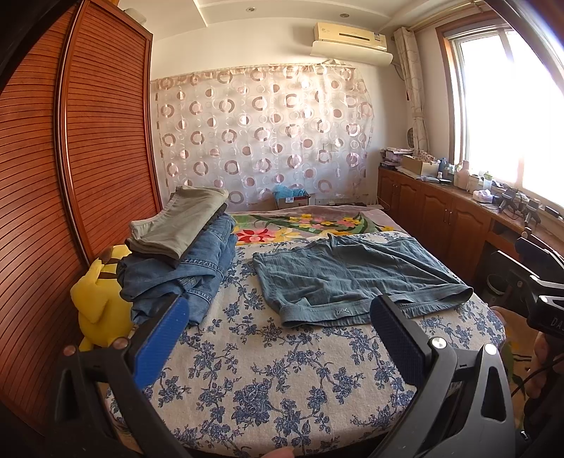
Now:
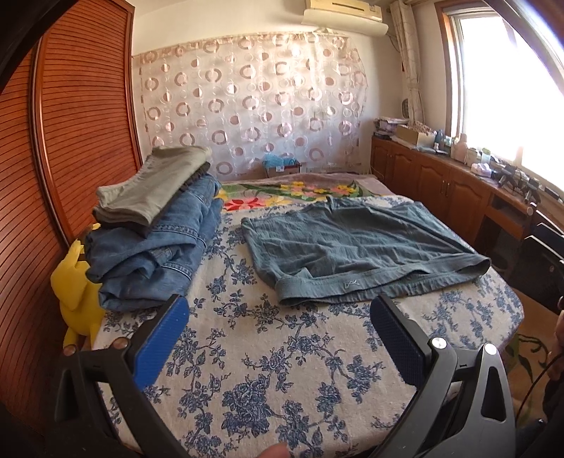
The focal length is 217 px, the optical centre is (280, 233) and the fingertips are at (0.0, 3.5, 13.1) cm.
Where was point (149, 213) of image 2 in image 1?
[179, 249]
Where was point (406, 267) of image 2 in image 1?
[392, 297]
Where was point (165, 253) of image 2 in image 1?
[191, 281]
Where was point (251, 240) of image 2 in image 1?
[261, 272]
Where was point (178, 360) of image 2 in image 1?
[199, 366]
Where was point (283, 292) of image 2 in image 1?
[285, 316]
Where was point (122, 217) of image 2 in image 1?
[155, 250]
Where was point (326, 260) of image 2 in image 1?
[323, 291]
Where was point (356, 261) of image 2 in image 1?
[348, 292]
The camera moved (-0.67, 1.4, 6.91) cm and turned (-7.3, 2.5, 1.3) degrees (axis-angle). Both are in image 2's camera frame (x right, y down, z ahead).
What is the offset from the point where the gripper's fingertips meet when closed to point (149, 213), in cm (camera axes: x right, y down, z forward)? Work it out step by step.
Match in image 1: (179, 249)
Lens distortion: too large to triangulate
Estimated depth ≈ 22.6 cm
Right of the camera ≈ -15.8 cm
Down from the camera ≈ -2.4 cm
Offset = (right, down, depth) − fingertips = (-15.8, -2.4, 22.6) − (0.0, 3.5, 13.1) = (-15.8, -5.9, 9.5) cm
If I closed now, would that point be between the fingertips? no
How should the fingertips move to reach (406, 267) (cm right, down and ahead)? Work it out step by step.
Match in image 1: (392, 297)
Lens distortion: large, but it mostly cancels out here
With the camera's turn undone = (392, 297) rotated by (7.3, -2.5, -1.3) degrees = (378, 265)
Parallax in x = 378 − 406 = -28 px
Pixels from centre = 378 − 280 = 98 px
Depth = (focal length × move right − pixels from centre × move ahead) ÷ parallax = (217 × (-0.67) − 98 × 6.91) ÷ (-28) = (-145.39 − 677.18) ÷ (-28) = -822.57 ÷ (-28) = 29.4 cm
Right of the camera ≈ 19.6 cm
Down from the camera ≈ 5.2 cm
Offset = (right, down, depth) − fingertips = (19.6, 5.2, 29.4) − (0.0, 3.5, 13.1) = (19.6, 1.7, 16.3) cm
If I closed now, would that point be between the fingertips? no
